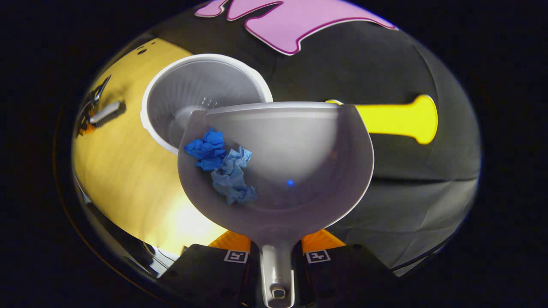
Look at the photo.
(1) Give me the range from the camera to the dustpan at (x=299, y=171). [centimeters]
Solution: 15.5 cm
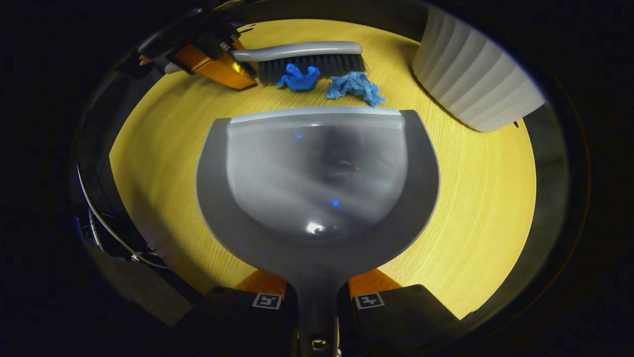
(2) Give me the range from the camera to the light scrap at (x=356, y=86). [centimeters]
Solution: 16.2 cm
